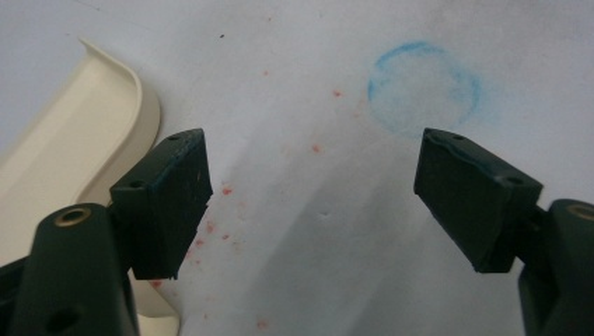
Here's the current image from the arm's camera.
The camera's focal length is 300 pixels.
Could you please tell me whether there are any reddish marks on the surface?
Yes, there are.
Depth of pixel (355, 116) from the viewer? Tell me briefly.
I'd say 5.4 in.
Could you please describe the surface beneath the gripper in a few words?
A pale, stained surface
Pixel (383, 48) further away than pixel (46, 233)? Write 1 for yes and 0 for no.
1
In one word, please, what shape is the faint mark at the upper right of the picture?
Circle
Compute the depth of the point at pixel (63, 161) in camera coordinates. Tell me briefly.
Somewhere near 6.9 in.
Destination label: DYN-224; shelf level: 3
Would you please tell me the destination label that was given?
DYN-224
